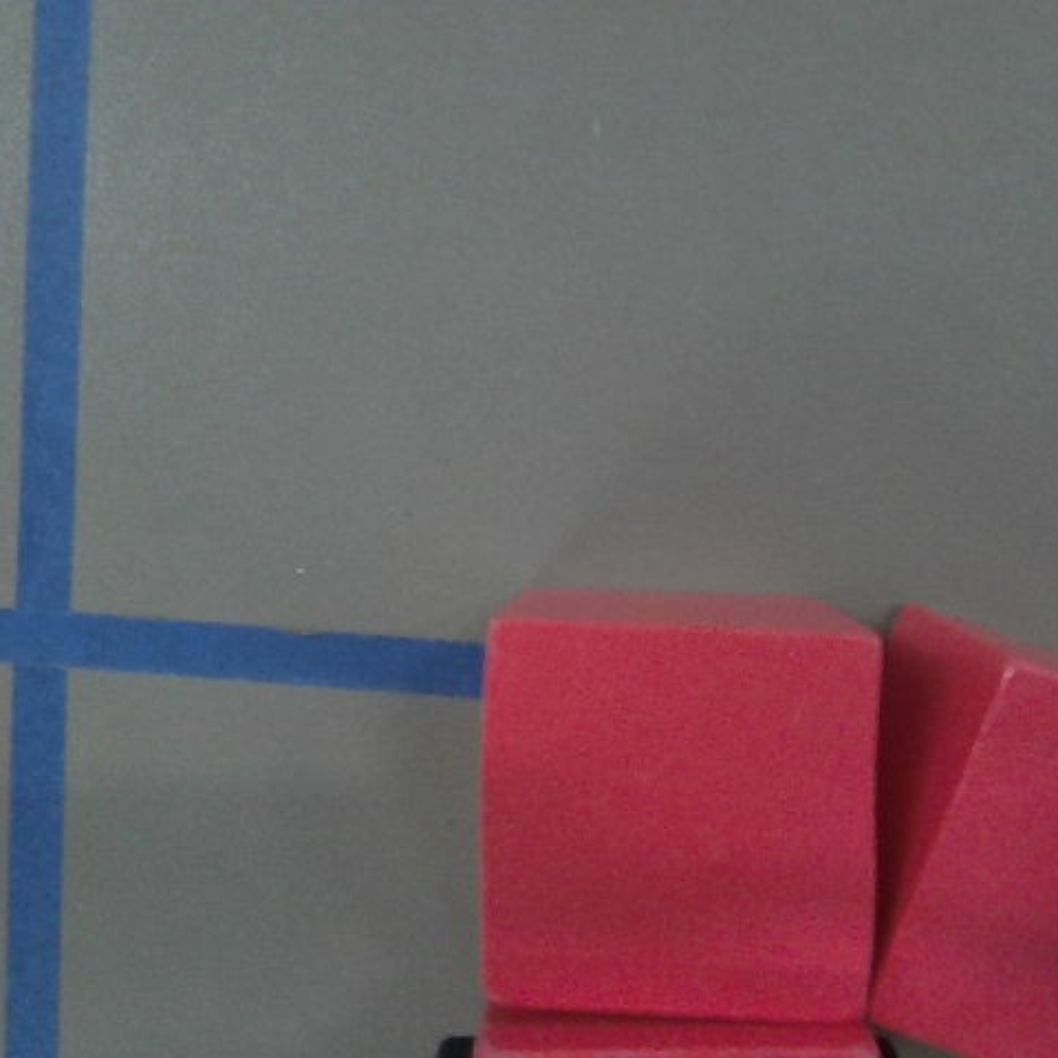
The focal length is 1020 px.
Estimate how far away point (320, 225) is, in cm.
17.8
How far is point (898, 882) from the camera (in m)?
0.138
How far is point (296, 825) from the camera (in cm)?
18.4
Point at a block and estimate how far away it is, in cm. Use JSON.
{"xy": [677, 858], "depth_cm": 13.2}
